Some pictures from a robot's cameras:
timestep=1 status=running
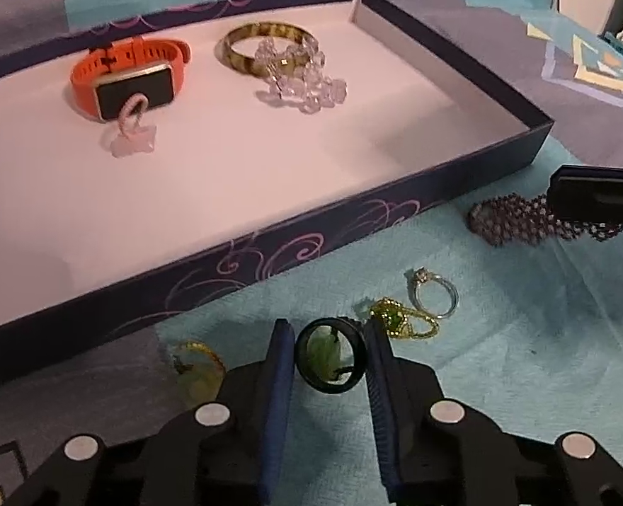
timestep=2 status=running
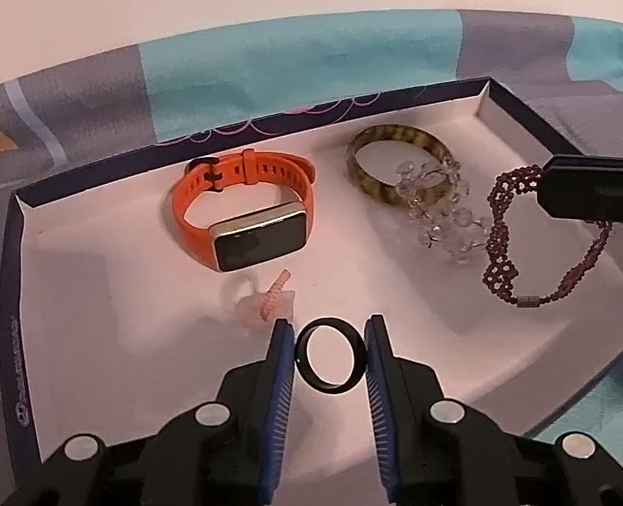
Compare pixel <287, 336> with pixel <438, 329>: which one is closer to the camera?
pixel <287, 336>
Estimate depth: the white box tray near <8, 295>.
about 0.146 metres
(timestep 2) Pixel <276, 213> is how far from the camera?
about 0.180 metres
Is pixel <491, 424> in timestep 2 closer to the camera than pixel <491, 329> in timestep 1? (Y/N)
Y
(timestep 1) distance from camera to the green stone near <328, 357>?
about 0.126 metres
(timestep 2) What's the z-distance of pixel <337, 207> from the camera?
about 0.217 metres
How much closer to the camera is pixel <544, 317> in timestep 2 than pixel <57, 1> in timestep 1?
0.060 metres
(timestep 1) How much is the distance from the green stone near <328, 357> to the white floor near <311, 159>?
about 0.107 metres
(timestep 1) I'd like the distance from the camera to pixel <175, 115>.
about 0.210 metres
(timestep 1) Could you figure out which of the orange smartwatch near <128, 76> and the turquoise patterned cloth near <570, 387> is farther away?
the orange smartwatch
